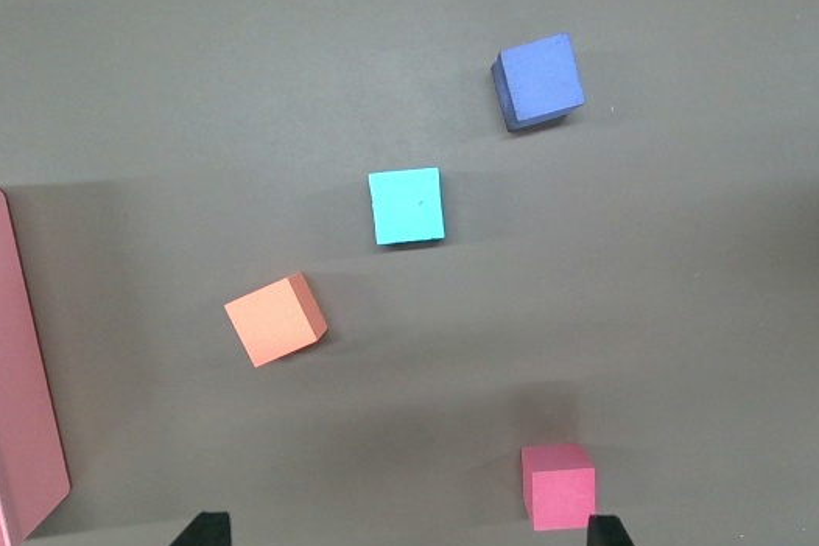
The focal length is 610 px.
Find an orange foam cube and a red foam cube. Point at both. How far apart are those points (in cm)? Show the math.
Orange foam cube: pixel (277, 318), depth ≈ 51.1 cm
Red foam cube: pixel (558, 472), depth ≈ 54.6 cm
Difference in the image plane ≈ 28.1 cm
Depth difference = 54.6 - 51.1 = 3.5 cm
Total distance = √(difference in the image plane² + depth difference²) = √(28.1² + 3.5²) = 28.3 cm
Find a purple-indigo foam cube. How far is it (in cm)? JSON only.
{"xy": [536, 80], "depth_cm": 49.2}
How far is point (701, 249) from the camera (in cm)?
58.2
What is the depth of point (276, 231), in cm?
56.0
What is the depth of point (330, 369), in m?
0.583
